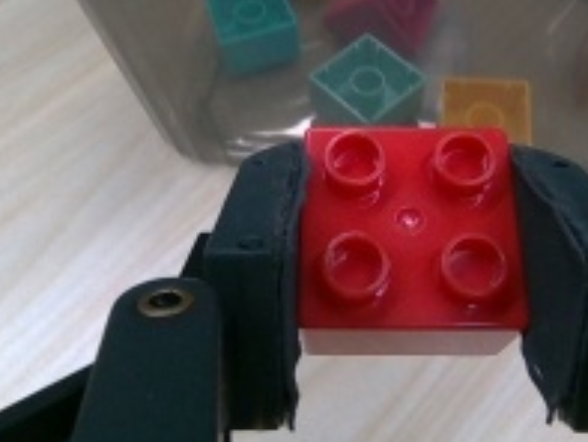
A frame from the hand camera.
(1) Please estimate how far the red brick seen at (410, 237) lies from pixel (210, 70).
A) 22 cm
B) 41 cm
C) 12 cm
Solution: C
(2) Nearer to camera: pixel (99, 168), or pixel (425, 359)?
A) pixel (99, 168)
B) pixel (425, 359)
Solution: B
(3) i need the depth for the red brick seen at (410, 237)
A) 10 cm
B) 29 cm
C) 5 cm
D) 17 cm
Solution: A
(4) What depth does the camera see pixel (311, 10) at?
A) 17 cm
B) 10 cm
C) 6 cm
Solution: A
(5) I need to know which of pixel (114, 422) and pixel (97, 16) is farther from the camera.
A) pixel (97, 16)
B) pixel (114, 422)
Solution: A
(6) distance camera pixel (94, 156)
A) 26 cm
B) 17 cm
Solution: A
(7) Give me the depth of pixel (210, 70).
A) 20 cm
B) 78 cm
C) 154 cm
D) 39 cm
Solution: A
